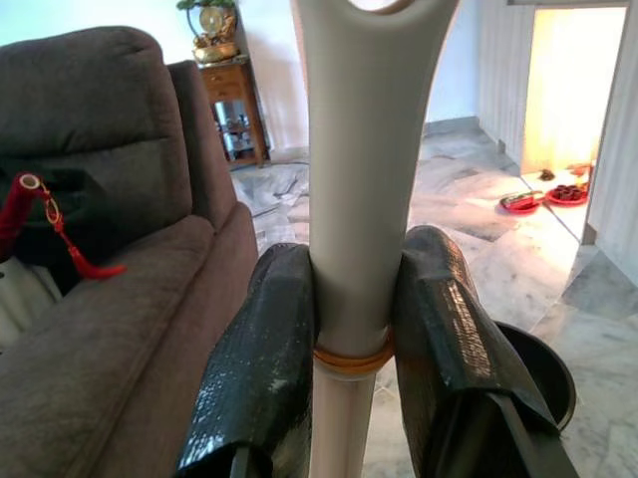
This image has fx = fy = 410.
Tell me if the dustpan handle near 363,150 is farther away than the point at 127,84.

nope

